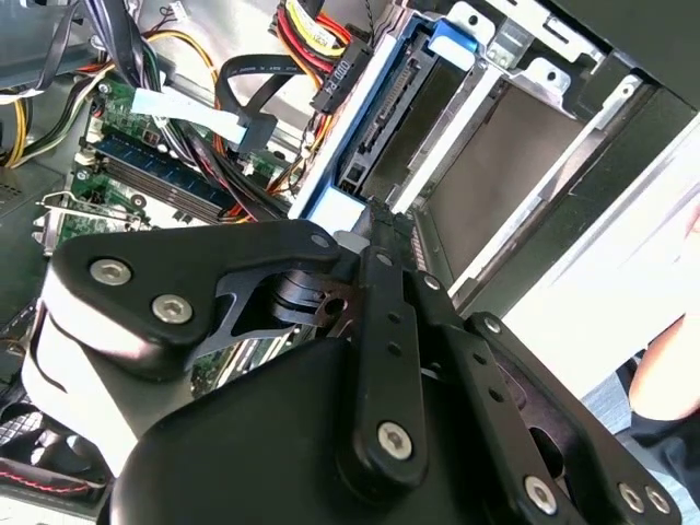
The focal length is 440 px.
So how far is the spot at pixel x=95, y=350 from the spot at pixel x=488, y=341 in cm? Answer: 8.6
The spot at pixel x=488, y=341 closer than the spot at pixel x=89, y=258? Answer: No.
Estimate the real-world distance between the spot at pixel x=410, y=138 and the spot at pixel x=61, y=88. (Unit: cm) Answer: 27.1
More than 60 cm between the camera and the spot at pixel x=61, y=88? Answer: No.
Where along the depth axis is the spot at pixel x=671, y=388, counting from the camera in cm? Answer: 51.2
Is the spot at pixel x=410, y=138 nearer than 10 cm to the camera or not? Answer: No.
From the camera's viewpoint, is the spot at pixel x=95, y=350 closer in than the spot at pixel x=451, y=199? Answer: Yes.
